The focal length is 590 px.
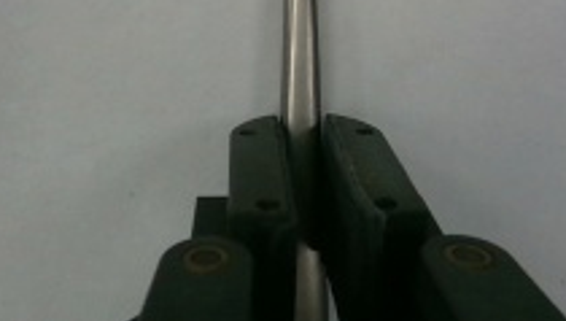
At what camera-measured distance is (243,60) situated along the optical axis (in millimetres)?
107

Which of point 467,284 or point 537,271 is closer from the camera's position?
point 467,284

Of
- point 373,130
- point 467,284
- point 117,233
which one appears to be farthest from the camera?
point 117,233

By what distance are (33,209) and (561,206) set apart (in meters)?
0.101

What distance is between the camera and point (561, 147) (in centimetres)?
11.3

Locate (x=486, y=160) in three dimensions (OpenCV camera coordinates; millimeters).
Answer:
(38, 0, 112)

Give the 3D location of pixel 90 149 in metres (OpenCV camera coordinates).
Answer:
(-0.037, -0.002, 0.109)

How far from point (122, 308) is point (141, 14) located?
56 millimetres

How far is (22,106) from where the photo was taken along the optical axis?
107 mm

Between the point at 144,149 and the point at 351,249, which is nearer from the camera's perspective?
the point at 351,249

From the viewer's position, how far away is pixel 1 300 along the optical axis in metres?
0.112

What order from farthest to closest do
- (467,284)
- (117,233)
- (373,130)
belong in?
(117,233)
(373,130)
(467,284)

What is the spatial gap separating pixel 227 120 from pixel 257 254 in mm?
43

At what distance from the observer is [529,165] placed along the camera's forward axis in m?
0.113

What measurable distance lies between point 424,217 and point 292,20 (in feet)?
0.160

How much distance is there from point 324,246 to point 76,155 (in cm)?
5.1

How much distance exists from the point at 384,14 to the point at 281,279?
5.7 cm

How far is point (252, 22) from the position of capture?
106 mm

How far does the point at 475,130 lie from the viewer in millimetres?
111

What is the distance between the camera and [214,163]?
0.110 metres

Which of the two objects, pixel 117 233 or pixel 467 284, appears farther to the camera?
pixel 117 233

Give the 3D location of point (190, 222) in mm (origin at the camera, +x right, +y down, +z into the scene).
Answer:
(-18, 12, 111)

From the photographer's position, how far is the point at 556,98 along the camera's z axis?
0.111 meters
